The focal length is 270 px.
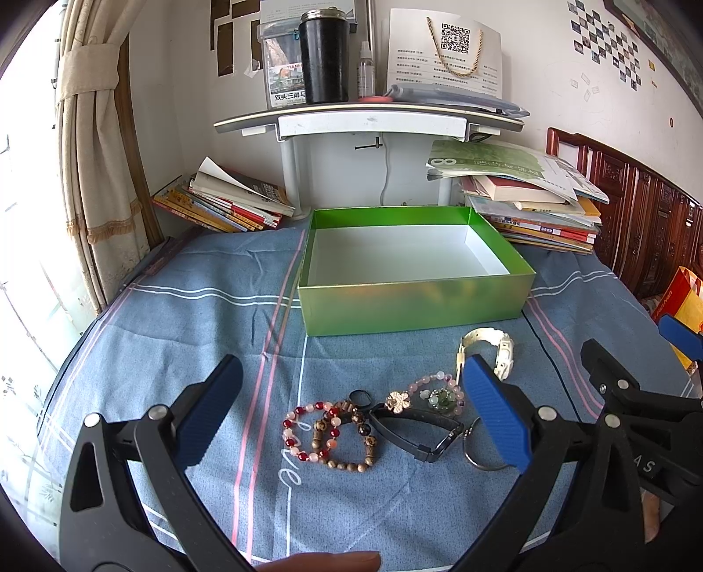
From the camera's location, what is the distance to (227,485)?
6.25 inches

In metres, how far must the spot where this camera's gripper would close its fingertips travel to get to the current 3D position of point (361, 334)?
0.18

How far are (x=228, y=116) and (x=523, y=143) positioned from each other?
0.74 m

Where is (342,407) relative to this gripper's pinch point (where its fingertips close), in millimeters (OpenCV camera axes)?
(-7, 73, 79)

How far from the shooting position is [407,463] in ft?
0.60

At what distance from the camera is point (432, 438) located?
0.653ft

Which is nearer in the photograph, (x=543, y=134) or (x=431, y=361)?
(x=431, y=361)

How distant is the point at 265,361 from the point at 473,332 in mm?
227

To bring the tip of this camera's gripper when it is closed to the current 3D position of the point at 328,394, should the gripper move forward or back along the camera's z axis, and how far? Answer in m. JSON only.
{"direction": "forward", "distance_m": 0.112}

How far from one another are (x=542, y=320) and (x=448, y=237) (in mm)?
221

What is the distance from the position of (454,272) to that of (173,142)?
0.69 meters

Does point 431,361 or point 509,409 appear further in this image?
point 431,361

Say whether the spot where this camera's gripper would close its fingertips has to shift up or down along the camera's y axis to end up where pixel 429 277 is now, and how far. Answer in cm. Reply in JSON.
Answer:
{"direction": "up", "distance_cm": 3.8}

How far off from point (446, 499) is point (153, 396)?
0.31 metres

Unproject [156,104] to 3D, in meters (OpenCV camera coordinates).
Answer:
(-0.455, -0.407, 0.405)

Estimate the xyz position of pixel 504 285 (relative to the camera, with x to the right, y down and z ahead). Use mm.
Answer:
(173, 7, 271)

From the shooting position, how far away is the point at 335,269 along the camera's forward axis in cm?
40.4

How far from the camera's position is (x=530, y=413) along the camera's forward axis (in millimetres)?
64

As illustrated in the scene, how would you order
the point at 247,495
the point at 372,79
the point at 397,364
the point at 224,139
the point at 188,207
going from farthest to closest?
1. the point at 224,139
2. the point at 188,207
3. the point at 372,79
4. the point at 397,364
5. the point at 247,495

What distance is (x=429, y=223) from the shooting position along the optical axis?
1.441 feet

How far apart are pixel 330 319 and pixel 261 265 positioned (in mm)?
199

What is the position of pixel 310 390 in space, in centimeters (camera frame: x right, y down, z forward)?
(-3.9, 10.8, 24.6)

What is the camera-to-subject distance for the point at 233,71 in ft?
1.45

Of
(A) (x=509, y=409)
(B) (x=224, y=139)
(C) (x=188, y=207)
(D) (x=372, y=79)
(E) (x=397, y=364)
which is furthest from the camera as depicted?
(B) (x=224, y=139)

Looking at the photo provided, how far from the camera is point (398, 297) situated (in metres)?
0.27

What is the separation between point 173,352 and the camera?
27.8cm

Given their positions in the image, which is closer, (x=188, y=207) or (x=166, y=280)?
(x=166, y=280)
